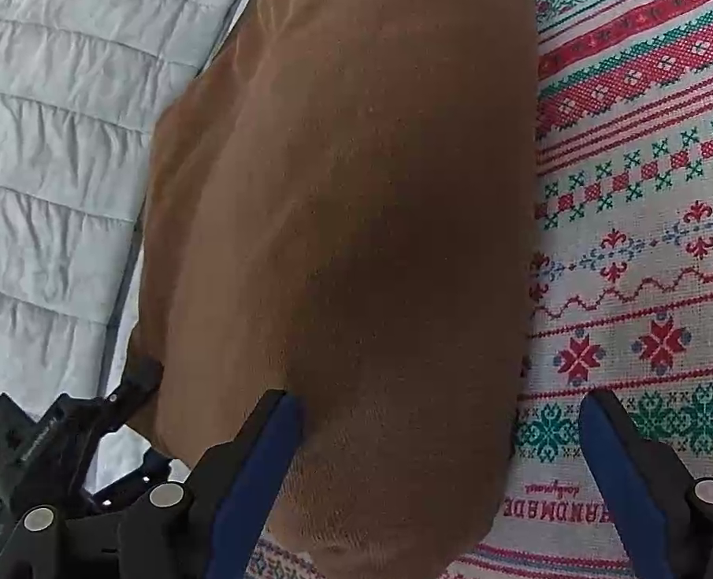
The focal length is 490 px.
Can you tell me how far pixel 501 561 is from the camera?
138 mm

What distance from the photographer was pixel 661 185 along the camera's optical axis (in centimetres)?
12.1

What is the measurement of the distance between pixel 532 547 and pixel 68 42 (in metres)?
0.89

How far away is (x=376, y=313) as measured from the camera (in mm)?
134

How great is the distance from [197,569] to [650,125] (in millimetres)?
163

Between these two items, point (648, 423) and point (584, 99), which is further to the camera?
point (584, 99)

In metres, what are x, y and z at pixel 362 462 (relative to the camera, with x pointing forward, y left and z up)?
(0.134, 0.000, -0.049)

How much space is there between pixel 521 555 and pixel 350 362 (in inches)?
3.27

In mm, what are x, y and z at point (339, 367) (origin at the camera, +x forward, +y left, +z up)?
(135, 5, -22)

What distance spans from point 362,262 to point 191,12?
84.4cm

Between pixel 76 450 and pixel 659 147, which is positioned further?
pixel 76 450

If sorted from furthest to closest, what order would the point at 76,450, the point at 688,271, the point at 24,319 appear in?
the point at 24,319 → the point at 76,450 → the point at 688,271

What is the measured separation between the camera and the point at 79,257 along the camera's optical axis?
617mm

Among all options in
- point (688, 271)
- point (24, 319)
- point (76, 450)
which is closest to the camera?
point (688, 271)

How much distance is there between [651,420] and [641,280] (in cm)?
4.1

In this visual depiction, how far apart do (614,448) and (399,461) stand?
0.06 meters

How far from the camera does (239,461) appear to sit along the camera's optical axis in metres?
0.10

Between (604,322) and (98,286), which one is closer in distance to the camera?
(604,322)

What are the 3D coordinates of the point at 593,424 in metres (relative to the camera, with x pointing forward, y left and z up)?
(0.099, -0.053, -0.032)

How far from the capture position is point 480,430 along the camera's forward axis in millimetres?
136

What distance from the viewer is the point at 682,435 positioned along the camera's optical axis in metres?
0.10

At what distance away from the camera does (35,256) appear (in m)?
0.59

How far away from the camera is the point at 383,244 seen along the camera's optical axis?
0.436ft
